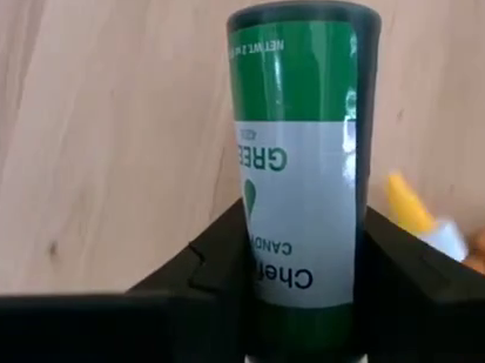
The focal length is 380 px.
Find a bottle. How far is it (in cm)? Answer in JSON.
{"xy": [302, 163], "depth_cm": 7.2}
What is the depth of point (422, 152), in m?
0.18
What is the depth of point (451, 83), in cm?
18.0
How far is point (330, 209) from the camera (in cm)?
7.3
